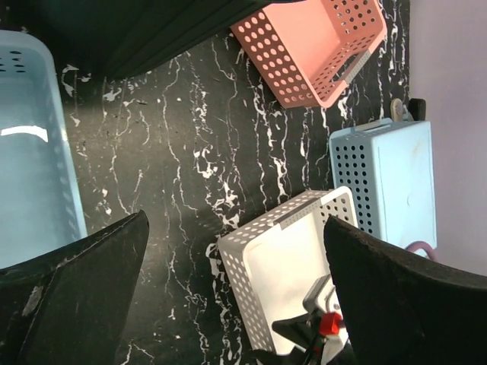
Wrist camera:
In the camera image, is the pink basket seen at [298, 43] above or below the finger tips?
Above.

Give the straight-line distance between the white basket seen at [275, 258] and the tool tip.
35.4 centimeters.

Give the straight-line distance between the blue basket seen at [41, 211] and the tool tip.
25.3 centimeters.

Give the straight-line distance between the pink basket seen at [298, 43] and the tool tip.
42.1 centimeters.

